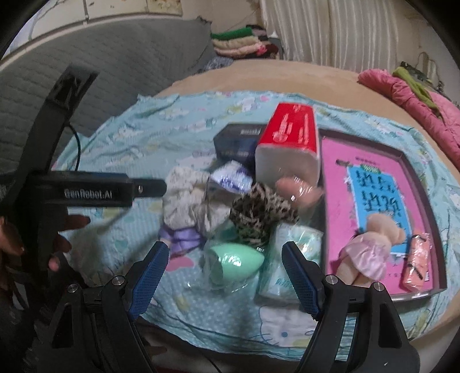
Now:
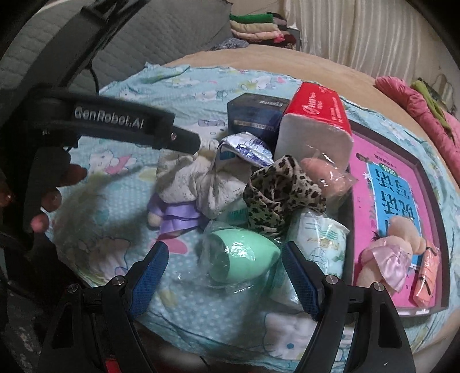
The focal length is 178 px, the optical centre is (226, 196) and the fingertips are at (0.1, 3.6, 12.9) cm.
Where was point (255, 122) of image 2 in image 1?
[239, 150]
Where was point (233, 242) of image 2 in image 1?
[224, 253]
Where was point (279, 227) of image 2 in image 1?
[263, 238]
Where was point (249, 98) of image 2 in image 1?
[231, 131]
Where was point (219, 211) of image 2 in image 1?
[213, 232]
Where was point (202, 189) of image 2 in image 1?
[199, 216]
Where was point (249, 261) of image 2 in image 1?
[236, 266]
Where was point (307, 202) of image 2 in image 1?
[279, 216]
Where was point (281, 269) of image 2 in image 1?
[266, 271]
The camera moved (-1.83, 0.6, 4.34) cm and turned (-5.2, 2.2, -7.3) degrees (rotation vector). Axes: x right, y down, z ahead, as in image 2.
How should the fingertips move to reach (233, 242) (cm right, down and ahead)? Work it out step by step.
In image 1: (224, 253)
Lens distortion: small
Corrected for the turn = (224, 253) rotated by (5.2, -2.2, 7.3) degrees = (211, 235)
Shift in x = 211 - 233 = -22 px
Pixels from centre = 211 - 226 = -15 px
Depth = (focal length * move right - pixels from centre * move ahead) / shift = (178 * (-1.83) - (-15) * 4.34) / (-22) = (-325.74 - (-65.1)) / (-22) = -260.64 / (-22) = 11.8 cm
Right of the camera = (x - centre x) * depth / focal length = (233 - 226) * 11.8 / 178 = 0.5 cm
Down from the camera = (y - centre y) * depth / focal length = (242 - 196) * 11.8 / 178 = 3.0 cm
From the fingertips = (right, down, depth) - fingertips = (0.5, 3.0, 11.8) - (0.1, 3.6, 12.9) = (0.4, -0.6, -1.1) cm
Between the fingers? yes
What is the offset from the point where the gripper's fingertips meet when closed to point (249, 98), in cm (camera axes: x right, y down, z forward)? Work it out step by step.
In image 1: (231, 131)
Lens distortion: too large to triangulate
Depth ≈ 22.1 cm
Right of the camera ≈ 3.1 cm
Down from the camera ≈ -13.7 cm
From the fingertips = (right, down, depth) - fingertips = (3.1, -13.7, 22.1) - (0.1, 3.6, 12.9) = (3.0, -17.3, 9.2) cm
Between the fingers? no
